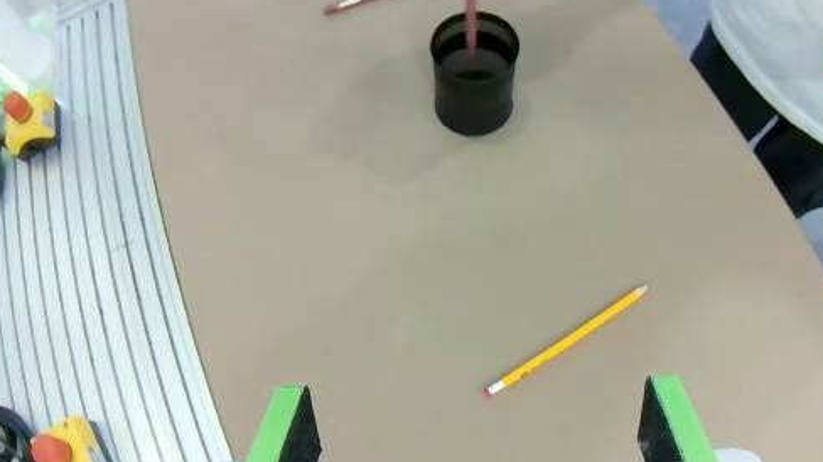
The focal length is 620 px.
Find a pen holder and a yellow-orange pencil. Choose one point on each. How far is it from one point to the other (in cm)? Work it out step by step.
Pen holder: pixel (474, 81), depth ≈ 53.8 cm
Yellow-orange pencil: pixel (634, 295), depth ≈ 55.5 cm
Difference across the image ≈ 24.4 cm
Depth difference = 55.5 − 53.8 = 1.7 cm
Total distance = √(difference across the image² + depth difference²) = √(24.4² + 1.7²) = 24.5 cm
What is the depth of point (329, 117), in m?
0.633
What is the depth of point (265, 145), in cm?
62.1
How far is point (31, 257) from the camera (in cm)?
71.1
